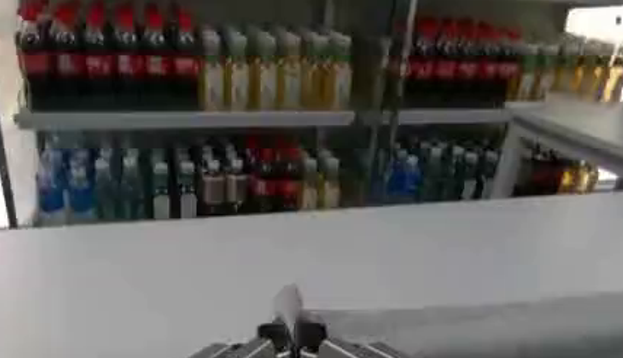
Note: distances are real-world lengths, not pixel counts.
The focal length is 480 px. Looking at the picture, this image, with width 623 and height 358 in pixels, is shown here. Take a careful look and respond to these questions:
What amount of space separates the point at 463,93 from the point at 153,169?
948 mm

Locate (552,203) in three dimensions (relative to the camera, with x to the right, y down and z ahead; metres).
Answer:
(0.333, 0.035, 0.702)

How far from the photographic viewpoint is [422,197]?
1.57 m

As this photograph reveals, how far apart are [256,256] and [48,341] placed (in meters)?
0.21

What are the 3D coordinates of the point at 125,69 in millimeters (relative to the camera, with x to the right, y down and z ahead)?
(-454, -269, 1152)

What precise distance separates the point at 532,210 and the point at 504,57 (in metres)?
0.99

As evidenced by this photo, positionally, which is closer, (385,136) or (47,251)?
(47,251)

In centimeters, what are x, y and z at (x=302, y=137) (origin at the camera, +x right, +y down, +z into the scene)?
(-3.5, -13.3, 158.1)

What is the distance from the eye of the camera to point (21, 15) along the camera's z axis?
1104 millimetres

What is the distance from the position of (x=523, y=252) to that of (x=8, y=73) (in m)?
1.17

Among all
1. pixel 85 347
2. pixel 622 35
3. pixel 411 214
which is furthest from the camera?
pixel 622 35

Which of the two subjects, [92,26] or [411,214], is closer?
[411,214]

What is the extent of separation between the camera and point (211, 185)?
1.31 metres

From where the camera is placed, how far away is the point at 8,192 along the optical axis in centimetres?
105.7

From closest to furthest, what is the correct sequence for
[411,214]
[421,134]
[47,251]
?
[47,251] < [411,214] < [421,134]

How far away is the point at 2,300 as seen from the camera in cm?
37.6

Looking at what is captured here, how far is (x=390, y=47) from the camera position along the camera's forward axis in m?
1.25

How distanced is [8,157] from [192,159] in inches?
18.98

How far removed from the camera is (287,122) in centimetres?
130.6

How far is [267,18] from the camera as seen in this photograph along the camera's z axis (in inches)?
61.61

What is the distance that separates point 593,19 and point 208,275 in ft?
6.60

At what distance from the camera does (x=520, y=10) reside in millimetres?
1882

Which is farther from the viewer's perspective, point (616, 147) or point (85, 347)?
point (616, 147)
